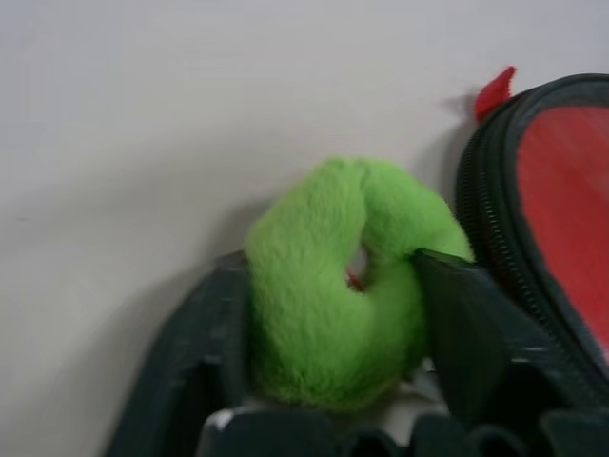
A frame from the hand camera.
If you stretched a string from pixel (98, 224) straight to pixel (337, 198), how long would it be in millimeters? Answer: They're about 68 mm apart.
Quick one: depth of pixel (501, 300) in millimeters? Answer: Pixel (501, 300) sits about 76 mm away.
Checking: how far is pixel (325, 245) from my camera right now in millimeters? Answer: Its depth is about 91 mm.
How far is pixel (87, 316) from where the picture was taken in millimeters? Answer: About 93 mm from the camera.
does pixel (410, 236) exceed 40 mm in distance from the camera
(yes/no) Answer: Yes.
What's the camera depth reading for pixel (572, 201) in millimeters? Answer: I'd estimate 136 mm.
